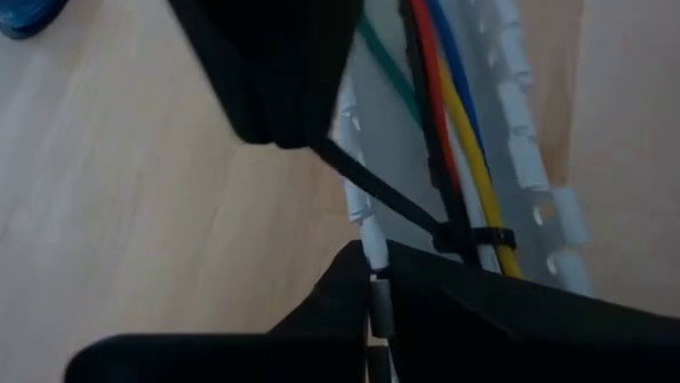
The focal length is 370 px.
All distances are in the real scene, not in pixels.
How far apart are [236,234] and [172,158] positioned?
54mm

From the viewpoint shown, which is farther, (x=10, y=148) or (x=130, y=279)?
(x=10, y=148)

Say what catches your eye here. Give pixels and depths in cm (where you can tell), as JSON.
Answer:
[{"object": "cables", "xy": [447, 110]}, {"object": "black ziptie", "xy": [477, 238], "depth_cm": 9.5}, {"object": "white toothed strip", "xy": [364, 217]}]

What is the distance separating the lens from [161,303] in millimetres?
152

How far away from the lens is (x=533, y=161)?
0.093 m

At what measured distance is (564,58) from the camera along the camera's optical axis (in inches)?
5.14

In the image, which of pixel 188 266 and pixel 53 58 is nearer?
pixel 188 266

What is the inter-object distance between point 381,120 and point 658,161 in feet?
0.283

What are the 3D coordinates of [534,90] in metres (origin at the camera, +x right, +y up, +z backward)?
(0.069, 0.036, -0.130)

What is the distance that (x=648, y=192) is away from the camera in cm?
11.1

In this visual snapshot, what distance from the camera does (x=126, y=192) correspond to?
6.94 inches

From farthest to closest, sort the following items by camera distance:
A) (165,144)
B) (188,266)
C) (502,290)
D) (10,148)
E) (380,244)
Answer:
(10,148) → (165,144) → (188,266) → (380,244) → (502,290)

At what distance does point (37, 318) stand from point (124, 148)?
8.9 centimetres

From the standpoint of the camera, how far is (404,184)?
11.0cm

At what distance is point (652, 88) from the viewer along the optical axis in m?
0.119

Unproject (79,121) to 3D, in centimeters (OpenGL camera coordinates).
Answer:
(-14.4, 3.8, -20.2)

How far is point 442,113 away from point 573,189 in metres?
0.052

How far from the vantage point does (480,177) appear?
99 mm
